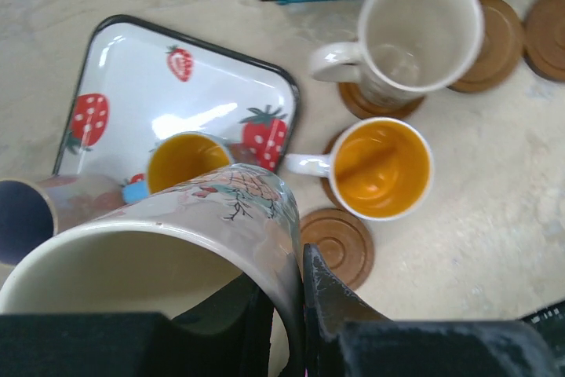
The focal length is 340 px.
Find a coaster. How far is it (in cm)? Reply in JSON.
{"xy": [333, 229], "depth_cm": 41.0}
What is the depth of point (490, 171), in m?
0.40
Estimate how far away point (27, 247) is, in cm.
33.3
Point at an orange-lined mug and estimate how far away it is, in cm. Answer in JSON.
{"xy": [377, 166], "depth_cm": 39.6}
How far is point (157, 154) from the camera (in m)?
0.30
